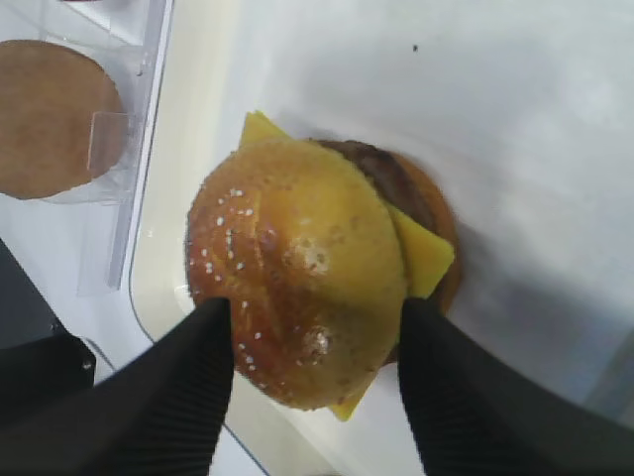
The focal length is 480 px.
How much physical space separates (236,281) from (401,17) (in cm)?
11.5

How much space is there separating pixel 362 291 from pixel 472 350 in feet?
0.16

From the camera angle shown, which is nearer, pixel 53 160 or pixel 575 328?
pixel 575 328

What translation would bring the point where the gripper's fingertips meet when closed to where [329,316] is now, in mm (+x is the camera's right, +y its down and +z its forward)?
(3, 2, 15)

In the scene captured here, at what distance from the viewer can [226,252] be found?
0.15 meters

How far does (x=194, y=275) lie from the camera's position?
16.8cm

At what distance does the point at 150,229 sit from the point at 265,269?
16.8cm

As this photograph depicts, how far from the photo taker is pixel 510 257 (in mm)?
168

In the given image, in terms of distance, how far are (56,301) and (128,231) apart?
17.4 centimetres

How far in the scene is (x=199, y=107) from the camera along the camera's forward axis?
0.856 feet

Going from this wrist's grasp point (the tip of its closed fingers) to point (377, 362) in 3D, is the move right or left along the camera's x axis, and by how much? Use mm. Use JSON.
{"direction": "right", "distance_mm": 19}

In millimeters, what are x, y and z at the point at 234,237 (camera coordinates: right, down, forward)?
(-27, 4, 151)

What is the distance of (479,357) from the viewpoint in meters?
0.09

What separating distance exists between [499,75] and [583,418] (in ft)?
0.41

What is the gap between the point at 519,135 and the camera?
0.528ft

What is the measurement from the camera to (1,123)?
0.881 feet

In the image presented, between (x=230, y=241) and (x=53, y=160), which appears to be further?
(x=53, y=160)

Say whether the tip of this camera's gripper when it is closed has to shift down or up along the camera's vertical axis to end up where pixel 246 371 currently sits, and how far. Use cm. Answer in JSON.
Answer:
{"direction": "down", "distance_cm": 2.4}

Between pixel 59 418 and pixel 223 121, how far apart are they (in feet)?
0.68

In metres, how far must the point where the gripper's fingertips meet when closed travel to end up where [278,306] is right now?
0.02

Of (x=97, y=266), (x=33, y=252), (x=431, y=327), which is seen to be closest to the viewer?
(x=431, y=327)

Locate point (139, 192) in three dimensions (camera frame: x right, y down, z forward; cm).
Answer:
(-12.4, -2.1, 33.3)

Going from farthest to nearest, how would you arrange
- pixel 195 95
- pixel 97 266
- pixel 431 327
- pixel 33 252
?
pixel 33 252 > pixel 97 266 > pixel 195 95 > pixel 431 327

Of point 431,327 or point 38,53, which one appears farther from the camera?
point 38,53

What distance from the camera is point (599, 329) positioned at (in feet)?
0.50

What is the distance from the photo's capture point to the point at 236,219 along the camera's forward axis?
0.492 feet

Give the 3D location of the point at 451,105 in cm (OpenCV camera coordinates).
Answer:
(4.7, -4.2, 17.5)
